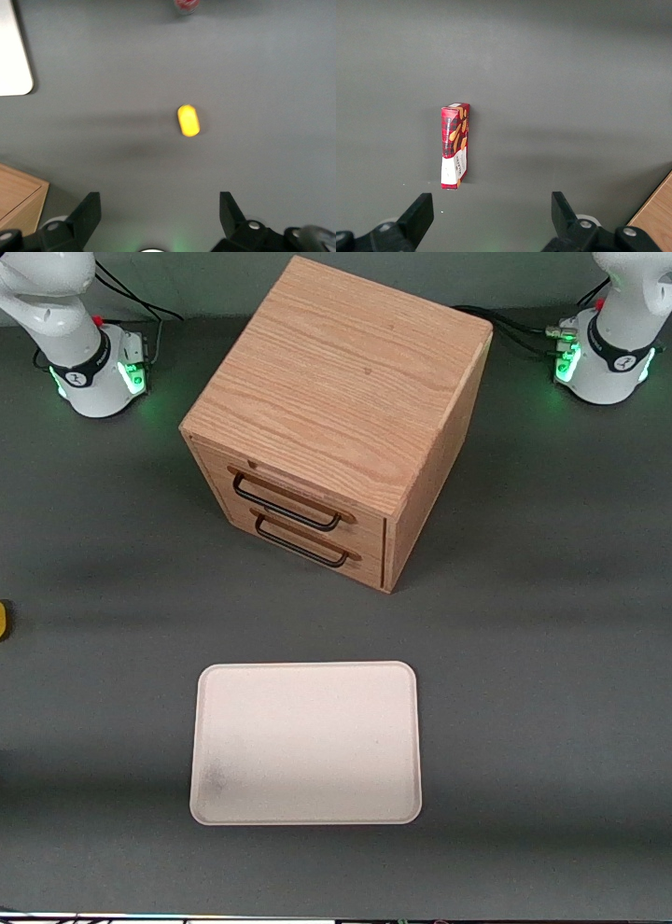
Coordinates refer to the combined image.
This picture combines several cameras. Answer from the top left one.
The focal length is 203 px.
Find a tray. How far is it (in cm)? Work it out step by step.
Pixel: (13, 58)
Edge pixels: (17, 18), (17, 95)
Apparent size = 95 − 18 = 77 px
Actual size ≈ 18.6 cm
Depth = focal length × actual size ÷ apparent size = 203 × 18.6 ÷ 77 = 49.0 cm
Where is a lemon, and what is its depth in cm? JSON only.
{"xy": [188, 120], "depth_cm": 48.4}
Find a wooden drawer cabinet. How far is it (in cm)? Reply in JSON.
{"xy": [18, 197], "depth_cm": 53.2}
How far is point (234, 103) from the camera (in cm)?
51.2
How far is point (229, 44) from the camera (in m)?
0.470
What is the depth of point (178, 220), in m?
0.636
